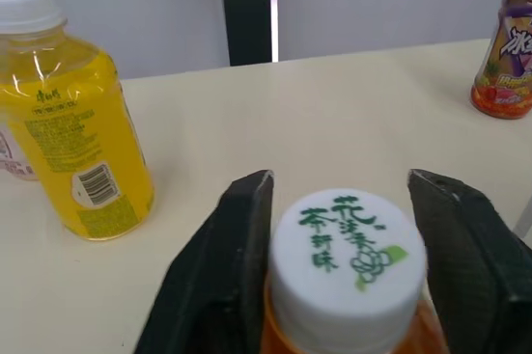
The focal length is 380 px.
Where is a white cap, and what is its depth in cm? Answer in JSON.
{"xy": [349, 265], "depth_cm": 6.6}
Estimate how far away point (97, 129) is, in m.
0.207
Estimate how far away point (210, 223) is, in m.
0.073
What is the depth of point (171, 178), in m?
0.303
